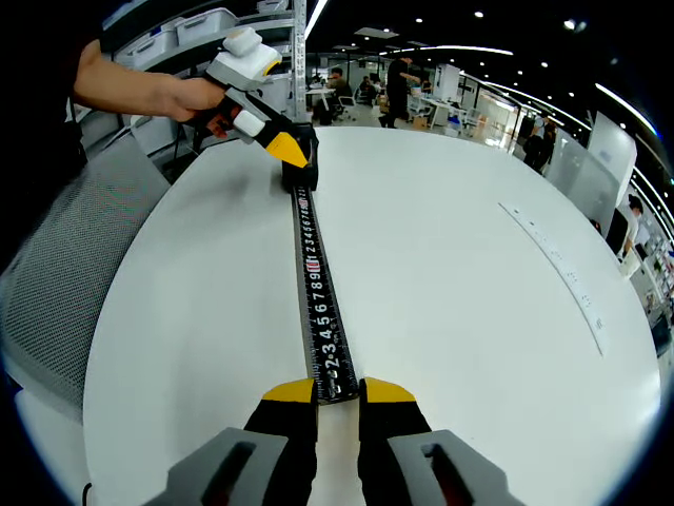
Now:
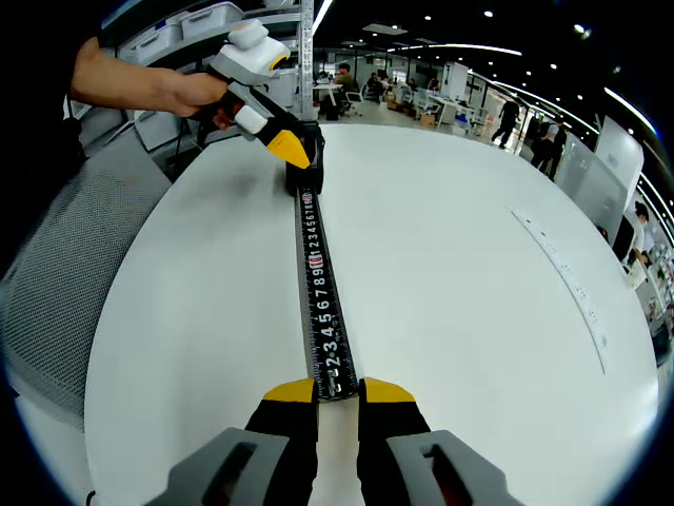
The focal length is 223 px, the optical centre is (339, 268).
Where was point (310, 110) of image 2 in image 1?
[303, 114]
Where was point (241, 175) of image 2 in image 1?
[238, 177]
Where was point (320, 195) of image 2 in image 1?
[315, 193]
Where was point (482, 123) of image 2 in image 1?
[475, 124]
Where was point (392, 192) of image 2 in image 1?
[385, 190]
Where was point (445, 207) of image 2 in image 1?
[438, 203]
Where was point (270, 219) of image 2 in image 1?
[267, 220]
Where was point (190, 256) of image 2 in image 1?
[190, 254]
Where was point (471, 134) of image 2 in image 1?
[464, 135]
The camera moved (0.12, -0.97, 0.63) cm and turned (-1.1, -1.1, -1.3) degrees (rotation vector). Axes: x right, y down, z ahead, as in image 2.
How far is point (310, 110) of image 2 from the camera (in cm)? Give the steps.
Match in image 1: (303, 114)
Lens distortion: too large to triangulate
Estimated depth ≈ 81.6 cm
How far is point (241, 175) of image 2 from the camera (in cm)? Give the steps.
Match in image 1: (238, 177)
Lens distortion: too large to triangulate
Estimated depth ≈ 30.6 cm
